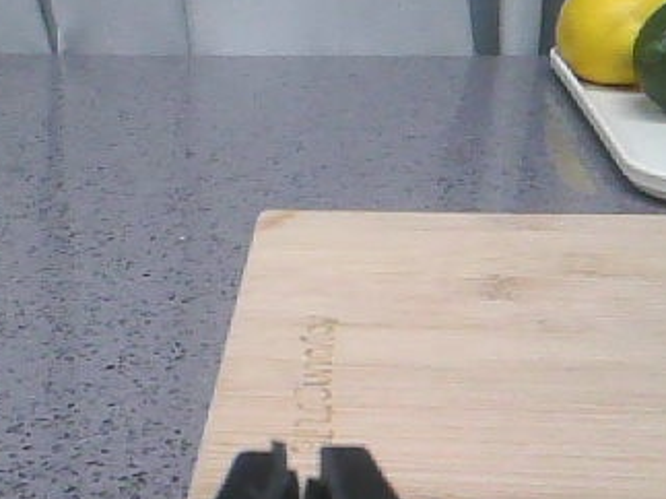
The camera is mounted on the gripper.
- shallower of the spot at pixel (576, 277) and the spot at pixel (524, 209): the spot at pixel (576, 277)
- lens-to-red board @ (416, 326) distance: no red board in this image
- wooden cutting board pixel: (609, 450)
